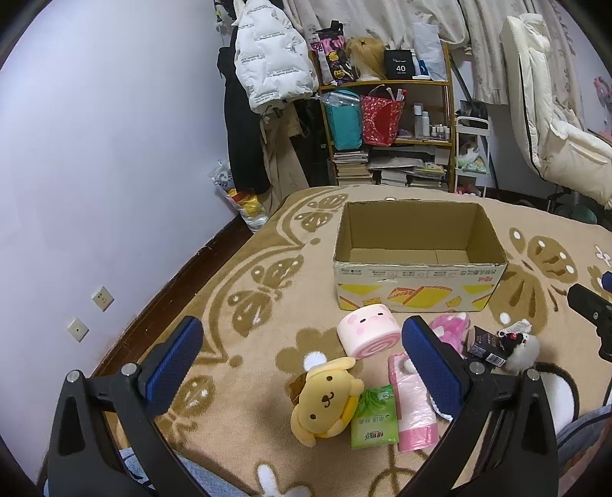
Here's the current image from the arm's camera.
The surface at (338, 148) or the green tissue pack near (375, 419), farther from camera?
surface at (338, 148)

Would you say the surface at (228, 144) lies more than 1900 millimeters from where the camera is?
No

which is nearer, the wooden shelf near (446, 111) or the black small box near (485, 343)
black small box

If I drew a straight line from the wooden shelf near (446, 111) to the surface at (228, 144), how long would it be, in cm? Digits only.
123.6

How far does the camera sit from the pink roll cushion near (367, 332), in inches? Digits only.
10.6

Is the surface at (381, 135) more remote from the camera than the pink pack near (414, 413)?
Yes

